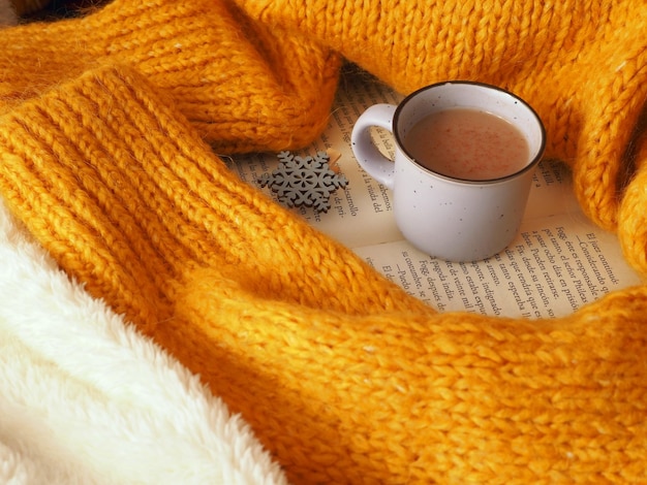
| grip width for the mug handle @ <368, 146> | 17 mm |
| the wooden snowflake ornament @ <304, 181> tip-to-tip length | 37 mm |
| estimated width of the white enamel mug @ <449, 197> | 66 mm |
